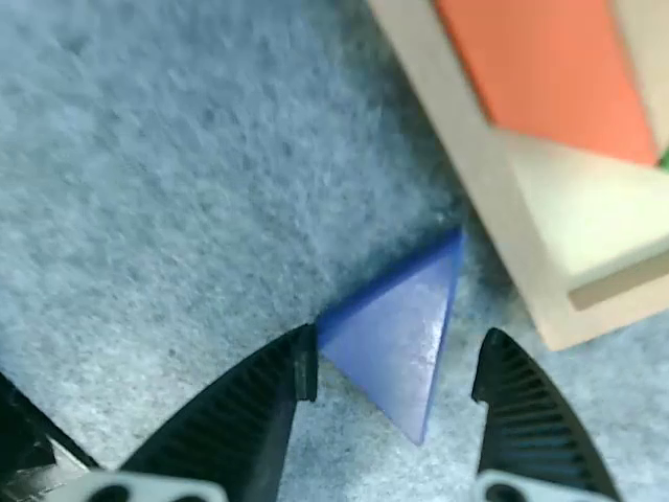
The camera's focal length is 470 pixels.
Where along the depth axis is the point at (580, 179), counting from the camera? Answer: Maybe 4.1 in.
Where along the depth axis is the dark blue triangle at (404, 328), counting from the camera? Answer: Maybe 4.6 in.
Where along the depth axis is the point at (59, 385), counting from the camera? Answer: Maybe 5.5 in.
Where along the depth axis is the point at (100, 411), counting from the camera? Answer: Maybe 5.7 in.
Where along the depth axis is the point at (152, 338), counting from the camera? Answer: Maybe 5.1 in.
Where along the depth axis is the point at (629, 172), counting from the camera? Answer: Maybe 4.0 in.
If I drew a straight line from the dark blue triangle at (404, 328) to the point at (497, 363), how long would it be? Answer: roughly 0.9 in
